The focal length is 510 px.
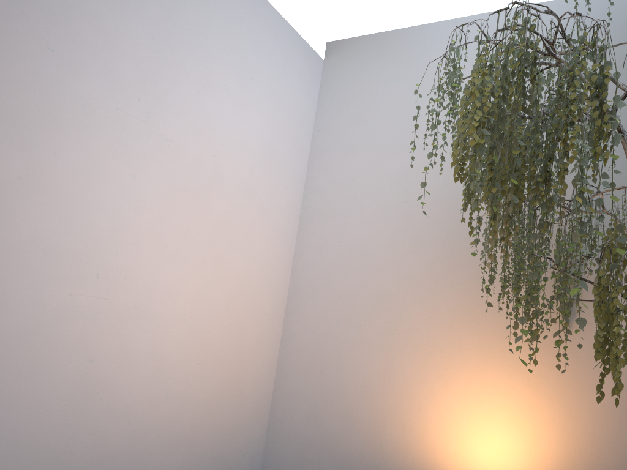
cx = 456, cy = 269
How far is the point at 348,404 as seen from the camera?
3.22 meters

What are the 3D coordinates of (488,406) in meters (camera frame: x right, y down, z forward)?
(0.19, 0.78, 2.93)

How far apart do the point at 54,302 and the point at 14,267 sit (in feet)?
0.67

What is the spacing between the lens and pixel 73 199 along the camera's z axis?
2.21 metres

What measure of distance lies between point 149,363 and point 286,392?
98 centimetres

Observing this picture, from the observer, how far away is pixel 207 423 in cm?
290

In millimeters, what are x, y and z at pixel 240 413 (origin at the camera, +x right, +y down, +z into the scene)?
(-1313, 878, 3147)

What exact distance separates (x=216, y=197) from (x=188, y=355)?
90 centimetres

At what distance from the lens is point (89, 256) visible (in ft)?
7.46

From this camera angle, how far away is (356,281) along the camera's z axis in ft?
11.2

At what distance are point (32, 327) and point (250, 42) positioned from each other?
2044mm

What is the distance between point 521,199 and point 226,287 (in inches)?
82.5

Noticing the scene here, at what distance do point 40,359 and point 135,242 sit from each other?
647 mm

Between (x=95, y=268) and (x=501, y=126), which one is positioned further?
(x=95, y=268)

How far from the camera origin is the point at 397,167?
351 cm

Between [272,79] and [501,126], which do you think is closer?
[501,126]

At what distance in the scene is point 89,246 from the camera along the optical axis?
2.27m

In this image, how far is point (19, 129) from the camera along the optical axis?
6.61 feet

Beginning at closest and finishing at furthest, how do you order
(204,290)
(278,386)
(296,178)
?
(204,290), (278,386), (296,178)

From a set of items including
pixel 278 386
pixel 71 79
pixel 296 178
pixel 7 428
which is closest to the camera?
pixel 7 428

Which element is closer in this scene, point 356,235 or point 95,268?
point 95,268

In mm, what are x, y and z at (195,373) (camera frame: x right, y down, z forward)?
(-1431, 570, 2824)

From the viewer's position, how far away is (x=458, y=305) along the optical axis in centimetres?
313
